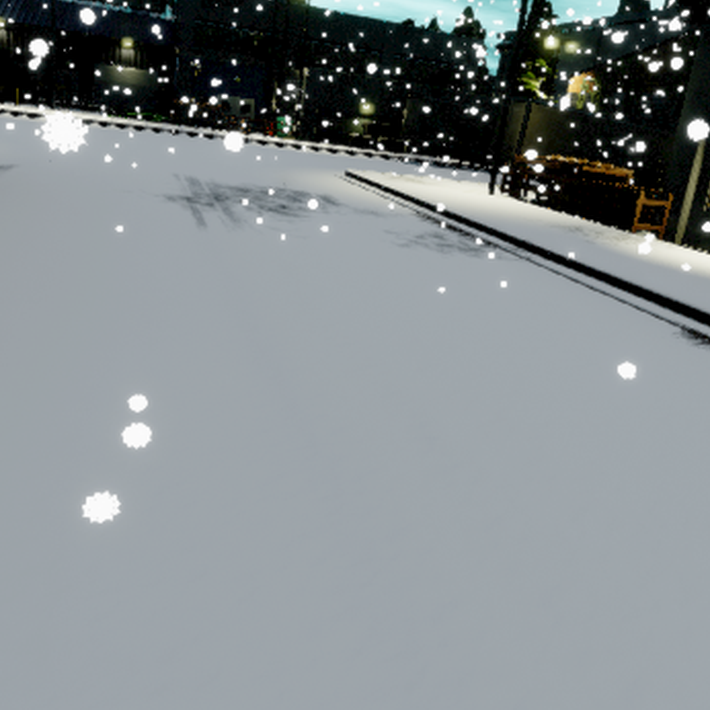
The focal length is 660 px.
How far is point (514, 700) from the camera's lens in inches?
118

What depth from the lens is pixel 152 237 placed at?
1090cm

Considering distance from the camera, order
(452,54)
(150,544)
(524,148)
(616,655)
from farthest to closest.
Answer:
(452,54) → (524,148) → (150,544) → (616,655)

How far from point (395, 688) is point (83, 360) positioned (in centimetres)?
406

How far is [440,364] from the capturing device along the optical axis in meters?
6.85

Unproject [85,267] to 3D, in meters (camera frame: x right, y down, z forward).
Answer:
(-3.52, -1.18, 8.59)

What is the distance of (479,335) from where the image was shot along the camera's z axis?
7980 millimetres

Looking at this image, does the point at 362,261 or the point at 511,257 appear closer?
the point at 362,261

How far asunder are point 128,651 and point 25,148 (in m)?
21.9

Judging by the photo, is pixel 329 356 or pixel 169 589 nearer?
pixel 169 589

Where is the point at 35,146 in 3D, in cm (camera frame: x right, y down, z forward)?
(-1081, -714, 2192)

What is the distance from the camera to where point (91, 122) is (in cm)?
3680

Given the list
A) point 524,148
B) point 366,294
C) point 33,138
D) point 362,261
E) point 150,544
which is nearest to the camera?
point 150,544

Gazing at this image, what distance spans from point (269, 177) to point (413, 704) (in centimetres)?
2101

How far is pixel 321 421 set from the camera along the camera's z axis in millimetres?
5253

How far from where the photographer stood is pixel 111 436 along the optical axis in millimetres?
4657

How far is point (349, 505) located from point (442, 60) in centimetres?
5665

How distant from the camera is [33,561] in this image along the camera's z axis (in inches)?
135

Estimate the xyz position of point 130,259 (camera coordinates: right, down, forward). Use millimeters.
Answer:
(-3180, -1392, 9295)

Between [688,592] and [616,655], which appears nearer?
[616,655]

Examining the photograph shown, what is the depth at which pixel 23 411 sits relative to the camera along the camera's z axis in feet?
15.9

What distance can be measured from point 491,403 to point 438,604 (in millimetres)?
2807

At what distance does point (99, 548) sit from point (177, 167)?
1993cm
